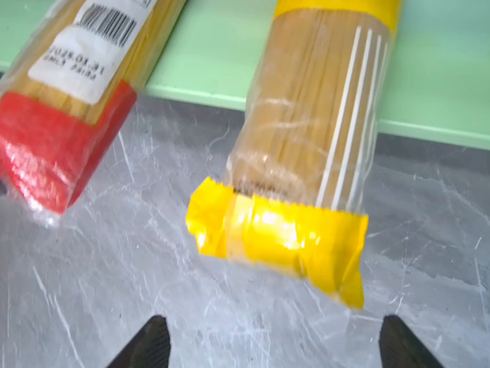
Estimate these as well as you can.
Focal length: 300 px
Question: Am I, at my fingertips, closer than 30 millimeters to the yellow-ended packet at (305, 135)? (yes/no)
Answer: no

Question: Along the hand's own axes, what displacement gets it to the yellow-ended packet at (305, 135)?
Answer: right by 1.3 centimeters, up by 4.2 centimeters and forward by 5.0 centimeters

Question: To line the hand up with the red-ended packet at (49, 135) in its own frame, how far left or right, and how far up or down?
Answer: left by 11.2 centimeters and up by 3.2 centimeters

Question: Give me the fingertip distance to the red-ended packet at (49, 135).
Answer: 13.9 centimeters

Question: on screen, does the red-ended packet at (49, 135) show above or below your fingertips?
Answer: above

